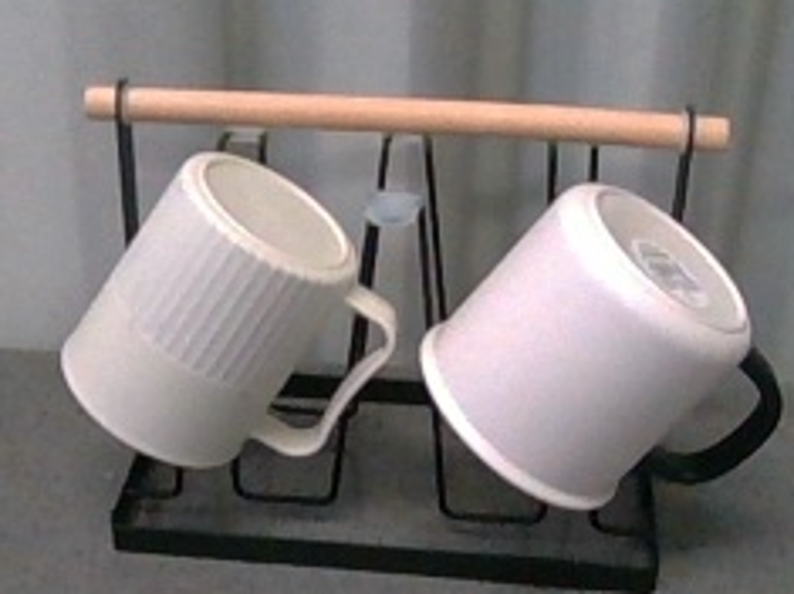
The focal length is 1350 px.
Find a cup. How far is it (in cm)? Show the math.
Pixel: (224, 291)
Edge pixels: (153, 457), (320, 207)
Size in pixels = √((320 - 153)² + (457 - 207)²) = 301 px
True size ≈ 11.4 cm
Distance = focal length · true size / size in pixels = 1350 · 11.4 / 301 = 51.1 cm
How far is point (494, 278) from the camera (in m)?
0.498
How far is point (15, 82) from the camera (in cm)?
64.0
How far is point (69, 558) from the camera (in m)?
0.561
